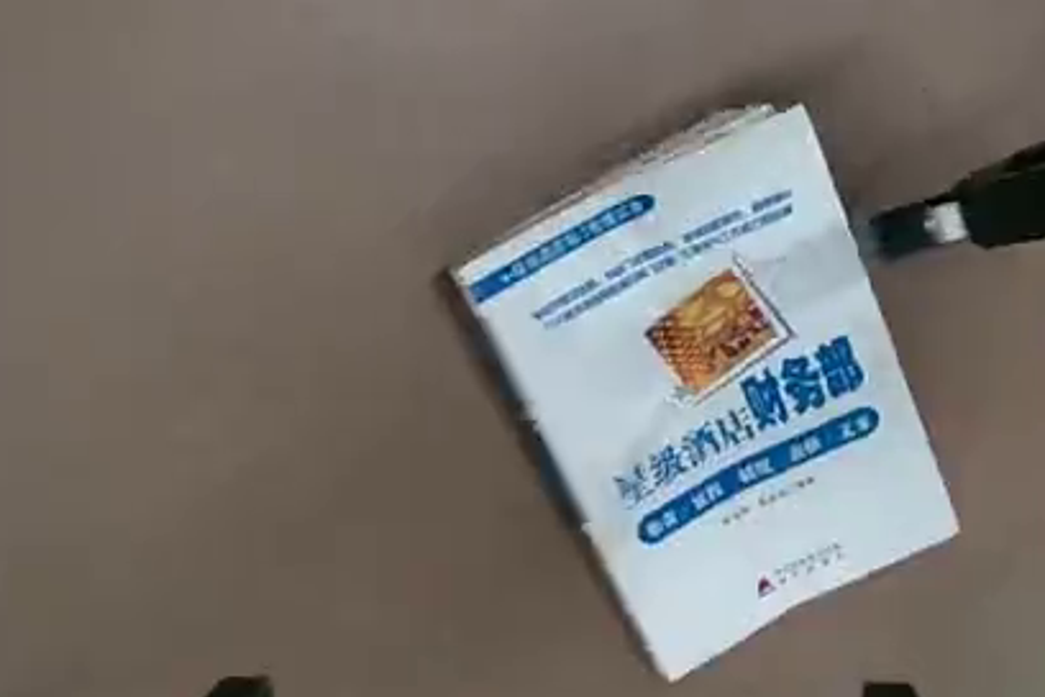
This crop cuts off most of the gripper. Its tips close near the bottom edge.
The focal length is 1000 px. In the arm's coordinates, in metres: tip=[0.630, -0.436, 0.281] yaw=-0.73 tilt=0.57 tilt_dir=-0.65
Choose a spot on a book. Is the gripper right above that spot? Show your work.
Book: at (682, 321)
Spot straight below the gripper: (233, 451)
Error right in the image ~ 0.190 m
Error up in the image ~ 0.048 m
Image right, in the arm's axes = (cos(yaw), sin(yaw)) = (cos(-0.73), sin(-0.73)) = (0.745, -0.667)
Image up, in the arm's axes = (-sin(yaw), cos(yaw)) = (0.667, 0.745)
Move = error right * image right + error up * image up = 0.190 * (0.745, -0.667) + 0.048 * (0.667, 0.745) = (0.174, -0.091) m
Goal = tip + move = (0.630, -0.436) + (0.174, -0.091) = (0.804, -0.527) m
Distance to move = sqrt(0.174**2 + (-0.091)**2) = 0.196 m
Lined up (within 0.02 m)? 0.196 >= 0.02, so no
